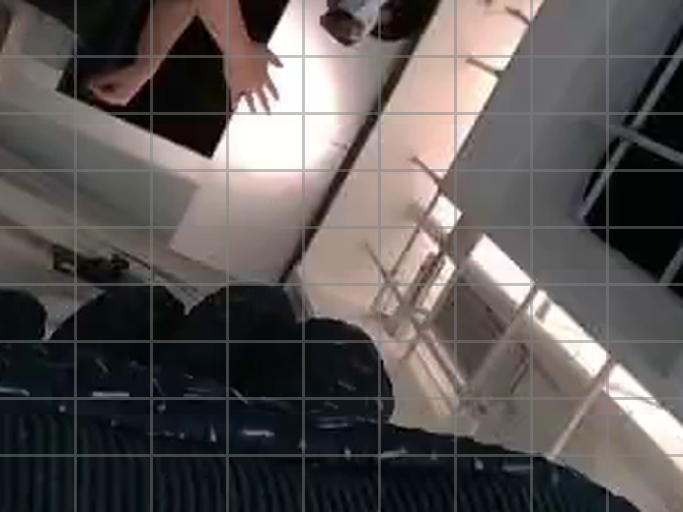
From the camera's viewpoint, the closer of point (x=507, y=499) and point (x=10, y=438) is point (x=10, y=438).
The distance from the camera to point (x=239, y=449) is 0.077 metres.
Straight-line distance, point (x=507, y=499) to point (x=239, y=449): 0.027 metres.
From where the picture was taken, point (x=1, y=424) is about 0.067 metres away.
